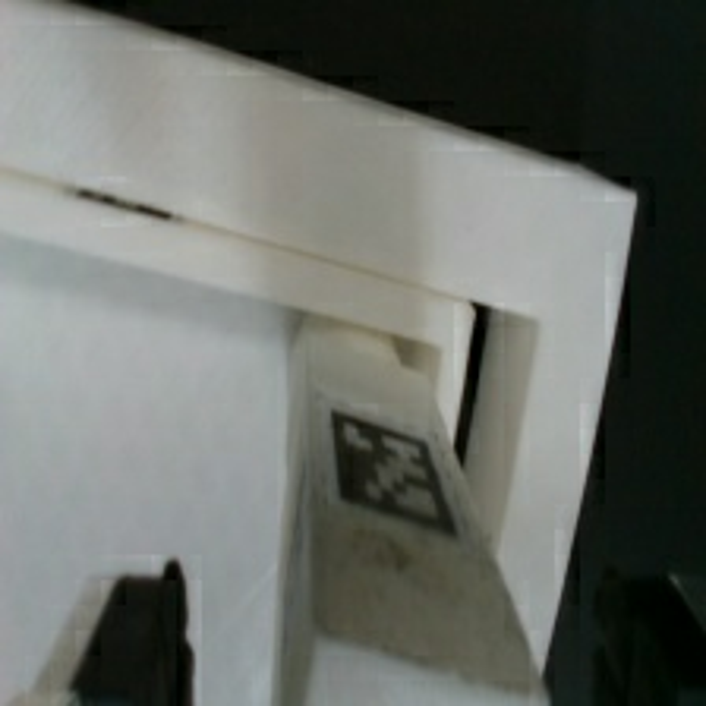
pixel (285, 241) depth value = 110 mm
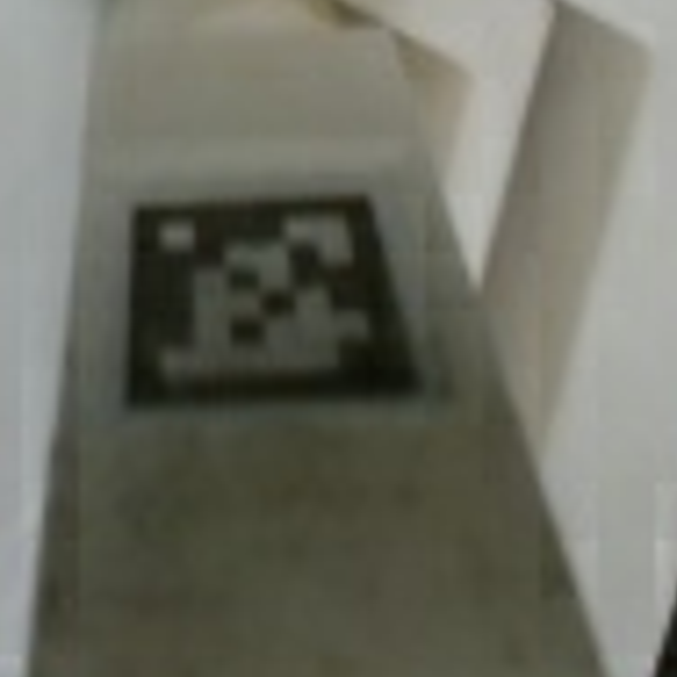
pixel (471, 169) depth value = 126 mm
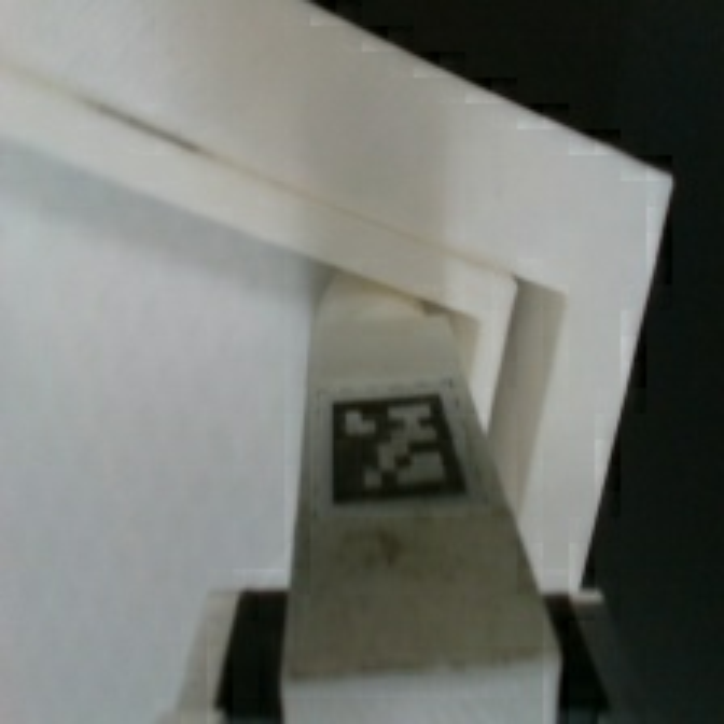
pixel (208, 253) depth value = 136 mm
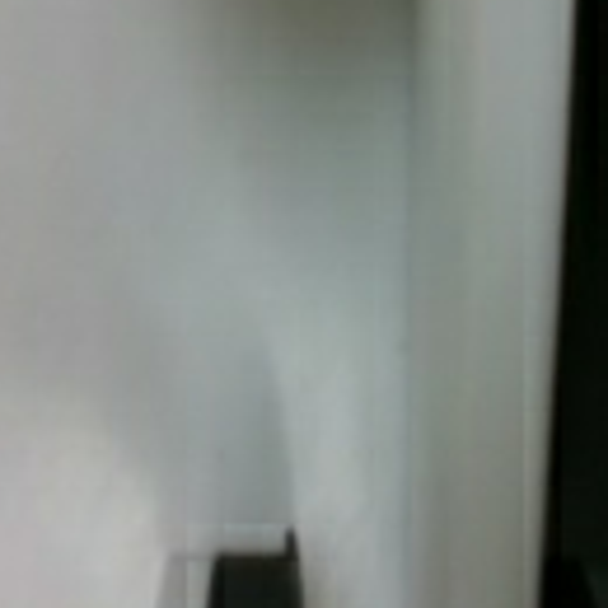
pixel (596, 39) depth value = 63 mm
